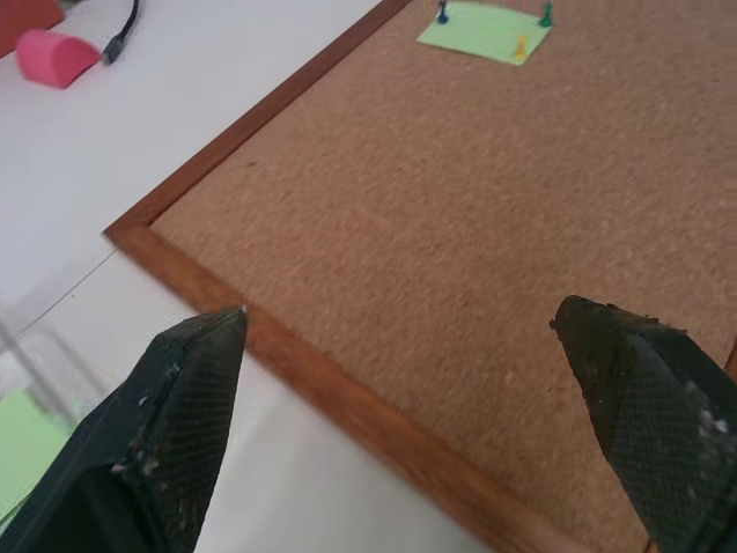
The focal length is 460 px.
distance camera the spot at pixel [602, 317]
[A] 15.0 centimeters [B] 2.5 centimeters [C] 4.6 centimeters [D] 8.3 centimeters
D

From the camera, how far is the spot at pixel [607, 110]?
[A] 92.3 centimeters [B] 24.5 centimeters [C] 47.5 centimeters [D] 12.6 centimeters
B

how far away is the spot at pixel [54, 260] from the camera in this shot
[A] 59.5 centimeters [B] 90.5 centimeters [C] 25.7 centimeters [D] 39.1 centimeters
C

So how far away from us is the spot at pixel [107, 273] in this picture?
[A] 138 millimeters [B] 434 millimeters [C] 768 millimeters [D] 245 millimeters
D

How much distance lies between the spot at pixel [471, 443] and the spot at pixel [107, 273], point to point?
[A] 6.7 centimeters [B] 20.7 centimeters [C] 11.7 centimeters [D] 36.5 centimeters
B

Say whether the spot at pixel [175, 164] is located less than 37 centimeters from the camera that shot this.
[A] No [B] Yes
B

